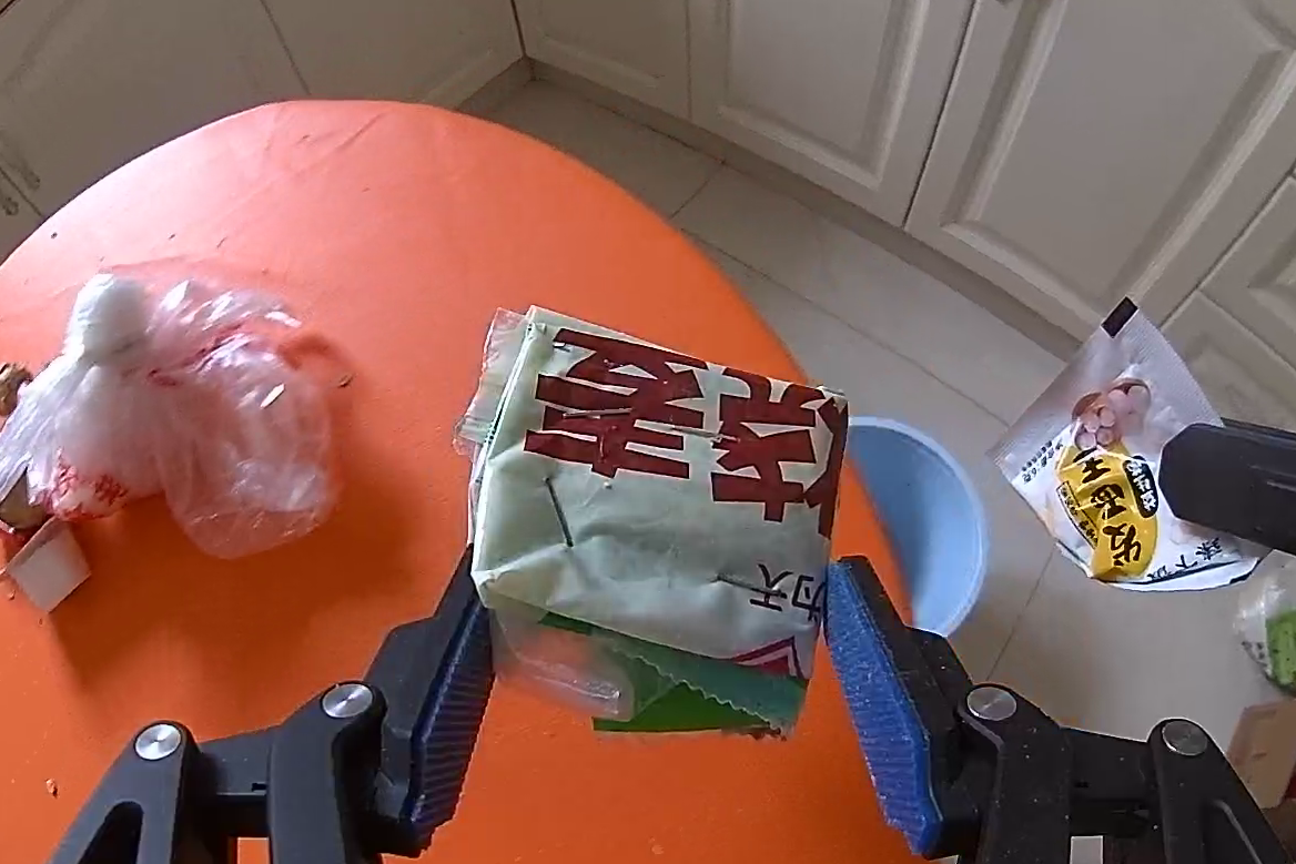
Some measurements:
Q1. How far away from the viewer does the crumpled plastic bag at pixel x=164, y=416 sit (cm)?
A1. About 19.1 centimetres.

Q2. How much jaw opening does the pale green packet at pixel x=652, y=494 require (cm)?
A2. The pale green packet at pixel x=652, y=494: about 5.7 centimetres.

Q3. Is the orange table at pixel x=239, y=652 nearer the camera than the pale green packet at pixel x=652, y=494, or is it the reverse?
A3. The pale green packet.

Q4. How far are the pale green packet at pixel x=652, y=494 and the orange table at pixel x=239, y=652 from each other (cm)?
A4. About 18.1 centimetres.

